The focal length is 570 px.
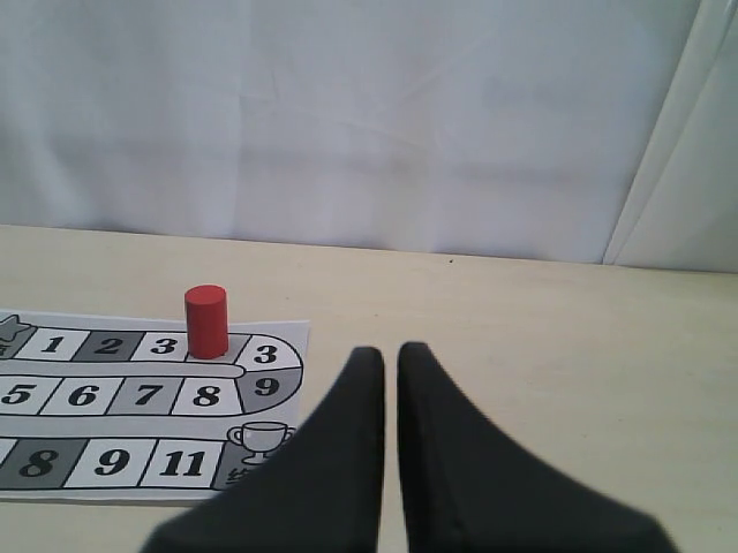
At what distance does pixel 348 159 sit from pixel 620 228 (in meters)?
0.351

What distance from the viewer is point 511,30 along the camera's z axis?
2.046 ft

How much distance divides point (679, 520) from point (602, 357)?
18.5 centimetres

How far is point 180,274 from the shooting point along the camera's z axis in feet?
2.048

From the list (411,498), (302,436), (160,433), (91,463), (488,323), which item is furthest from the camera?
(488,323)

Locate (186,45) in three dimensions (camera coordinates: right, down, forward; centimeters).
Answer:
(-20.1, -23.0, 63.2)

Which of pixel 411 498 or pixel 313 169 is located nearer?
pixel 411 498

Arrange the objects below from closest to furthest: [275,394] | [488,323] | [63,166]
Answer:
1. [275,394]
2. [488,323]
3. [63,166]

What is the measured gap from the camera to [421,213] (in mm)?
718

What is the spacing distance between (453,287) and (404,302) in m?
0.075

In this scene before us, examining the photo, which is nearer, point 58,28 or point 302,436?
point 302,436

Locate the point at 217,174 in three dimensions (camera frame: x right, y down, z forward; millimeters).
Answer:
(-184, -97, 698)

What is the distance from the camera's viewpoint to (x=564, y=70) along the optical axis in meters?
0.641

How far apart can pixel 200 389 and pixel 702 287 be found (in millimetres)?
598

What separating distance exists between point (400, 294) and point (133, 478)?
32.9 centimetres

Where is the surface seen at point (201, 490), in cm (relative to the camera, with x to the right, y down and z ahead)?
(-10.6, 15.0, 36.4)

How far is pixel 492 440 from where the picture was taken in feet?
0.255

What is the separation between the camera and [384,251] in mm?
725

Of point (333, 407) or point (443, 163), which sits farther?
point (443, 163)

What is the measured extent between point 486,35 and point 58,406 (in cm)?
54.1

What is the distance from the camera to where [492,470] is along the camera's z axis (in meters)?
0.069

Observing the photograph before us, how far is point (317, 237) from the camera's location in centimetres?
73.2

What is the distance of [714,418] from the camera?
1.528 feet
